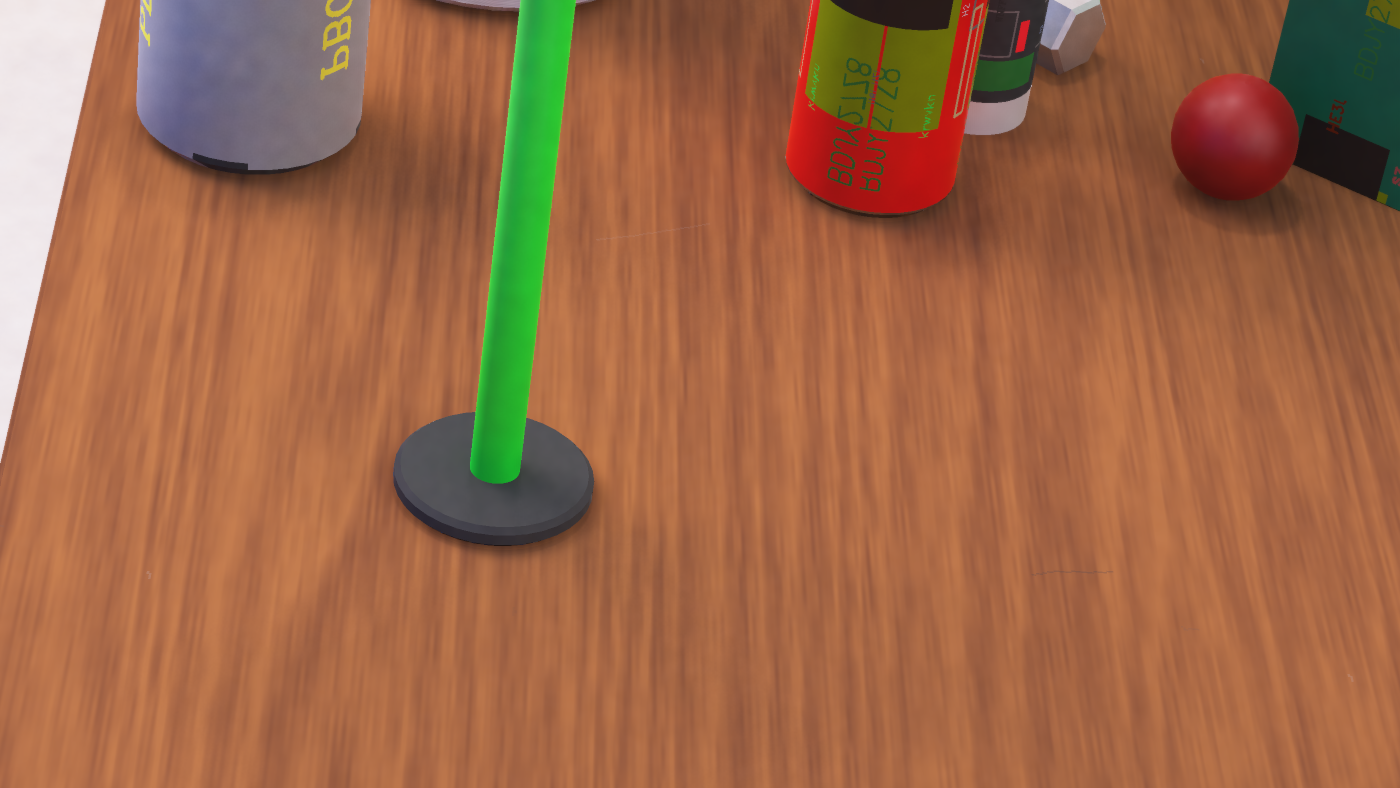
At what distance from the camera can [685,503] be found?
1.257 meters

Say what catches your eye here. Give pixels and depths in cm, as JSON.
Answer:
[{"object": "ball", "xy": [1234, 137], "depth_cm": 142.4}]

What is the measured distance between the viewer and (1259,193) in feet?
4.732

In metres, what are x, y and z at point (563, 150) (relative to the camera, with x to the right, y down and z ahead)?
(-0.052, -0.094, 1.427)

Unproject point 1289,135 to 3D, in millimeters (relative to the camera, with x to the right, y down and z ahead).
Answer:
(227, -100, 1433)

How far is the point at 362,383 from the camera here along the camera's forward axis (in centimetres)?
129.0

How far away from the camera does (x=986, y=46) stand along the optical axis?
145.0cm

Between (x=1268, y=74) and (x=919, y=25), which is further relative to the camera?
(x=1268, y=74)

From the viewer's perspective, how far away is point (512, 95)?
115.7cm

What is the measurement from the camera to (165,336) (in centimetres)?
129.8

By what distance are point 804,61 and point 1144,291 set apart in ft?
0.507

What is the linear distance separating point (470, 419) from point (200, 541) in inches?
4.32

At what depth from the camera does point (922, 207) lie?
4.644ft

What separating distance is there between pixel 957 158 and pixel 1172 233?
0.292ft

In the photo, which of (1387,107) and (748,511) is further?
(1387,107)

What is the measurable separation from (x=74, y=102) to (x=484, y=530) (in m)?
1.818

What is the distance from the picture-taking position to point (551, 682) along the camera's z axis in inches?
46.21

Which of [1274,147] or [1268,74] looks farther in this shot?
[1268,74]
